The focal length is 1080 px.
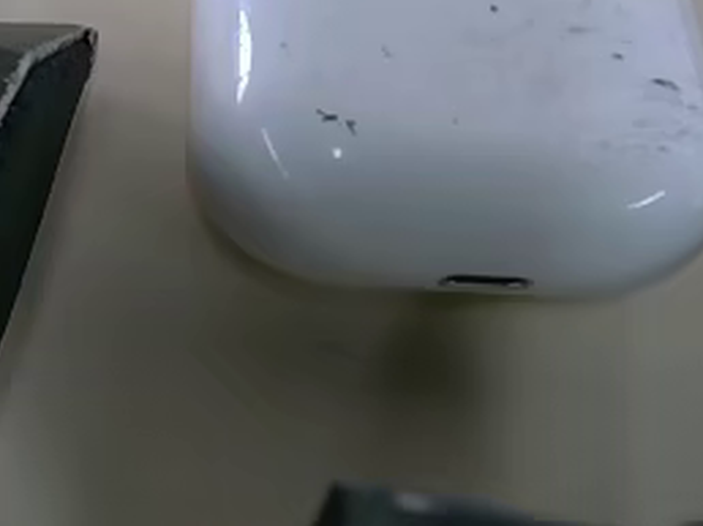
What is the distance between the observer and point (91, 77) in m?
0.105

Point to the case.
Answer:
(442, 88)

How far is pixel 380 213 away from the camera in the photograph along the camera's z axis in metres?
0.086

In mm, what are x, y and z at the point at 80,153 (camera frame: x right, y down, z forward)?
(-26, -11, 102)

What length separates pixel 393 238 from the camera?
0.286 feet

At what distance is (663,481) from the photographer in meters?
0.102

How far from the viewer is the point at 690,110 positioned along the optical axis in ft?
0.299

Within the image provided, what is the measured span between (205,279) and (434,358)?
23 millimetres

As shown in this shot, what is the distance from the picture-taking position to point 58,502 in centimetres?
8.6

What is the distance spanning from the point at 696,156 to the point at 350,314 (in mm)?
35

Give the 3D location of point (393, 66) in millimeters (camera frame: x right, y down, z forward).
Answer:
(4, -17, 89)

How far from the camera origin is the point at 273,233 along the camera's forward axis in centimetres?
8.6

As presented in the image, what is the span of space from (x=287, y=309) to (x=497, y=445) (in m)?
0.023

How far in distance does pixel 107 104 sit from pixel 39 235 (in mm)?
15

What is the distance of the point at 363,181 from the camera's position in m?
0.086
